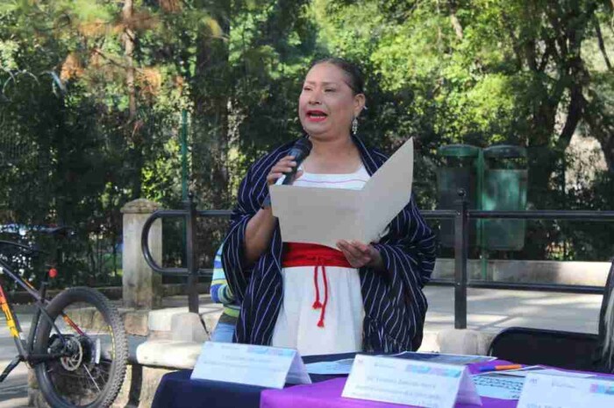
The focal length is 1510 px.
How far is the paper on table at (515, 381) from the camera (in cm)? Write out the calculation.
Edges: (476, 390), (595, 375)
Real size ~ 26.9 cm
Size in the image = sqrt((595 - 476)**2 + (390 - 375)**2) = 120 px
Depth = focal length * real size / size in the image = 1510 * 26.9 / 120 = 338.5 cm
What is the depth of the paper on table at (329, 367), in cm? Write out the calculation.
Edges: (306, 371), (352, 365)
Real size ~ 11.6 cm
Size in the image = sqrt((352 - 306)**2 + (371 - 365)**2) = 46 px
Depth = focal length * real size / size in the image = 1510 * 11.6 / 46 = 380.8 cm
